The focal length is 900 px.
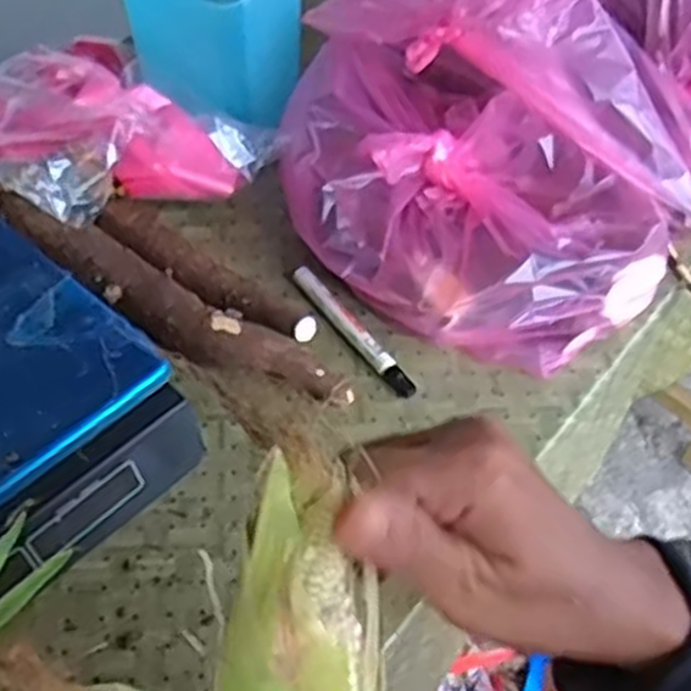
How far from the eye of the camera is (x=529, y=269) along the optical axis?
647mm

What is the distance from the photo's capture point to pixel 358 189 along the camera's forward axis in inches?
27.94

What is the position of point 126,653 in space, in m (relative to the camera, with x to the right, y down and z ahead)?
(-0.135, 0.191, 0.559)

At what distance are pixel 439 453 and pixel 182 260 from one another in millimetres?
489

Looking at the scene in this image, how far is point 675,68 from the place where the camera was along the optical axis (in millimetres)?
829

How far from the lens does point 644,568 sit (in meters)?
0.291

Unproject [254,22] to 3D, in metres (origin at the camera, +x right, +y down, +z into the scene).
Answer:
(-0.073, -0.263, 0.764)

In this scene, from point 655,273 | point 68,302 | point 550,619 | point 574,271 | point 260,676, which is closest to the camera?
point 260,676

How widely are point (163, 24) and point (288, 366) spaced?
309 millimetres

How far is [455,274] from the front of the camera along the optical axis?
680 millimetres

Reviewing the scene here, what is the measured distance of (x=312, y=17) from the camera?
814mm

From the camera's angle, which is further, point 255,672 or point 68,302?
point 68,302

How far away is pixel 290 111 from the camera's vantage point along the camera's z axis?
2.611 feet

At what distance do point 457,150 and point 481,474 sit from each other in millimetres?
496

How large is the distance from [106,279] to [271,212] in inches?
6.27

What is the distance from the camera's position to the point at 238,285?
0.709 meters

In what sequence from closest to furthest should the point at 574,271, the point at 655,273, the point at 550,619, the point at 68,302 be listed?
the point at 550,619 → the point at 68,302 → the point at 574,271 → the point at 655,273

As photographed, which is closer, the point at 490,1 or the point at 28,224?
the point at 490,1

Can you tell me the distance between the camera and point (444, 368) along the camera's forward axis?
28.00 inches

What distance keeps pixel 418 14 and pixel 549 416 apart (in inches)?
12.76

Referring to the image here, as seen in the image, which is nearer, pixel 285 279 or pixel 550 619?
pixel 550 619

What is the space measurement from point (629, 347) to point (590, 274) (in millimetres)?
98

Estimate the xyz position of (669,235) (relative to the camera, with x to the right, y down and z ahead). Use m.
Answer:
(0.260, -0.088, 0.711)
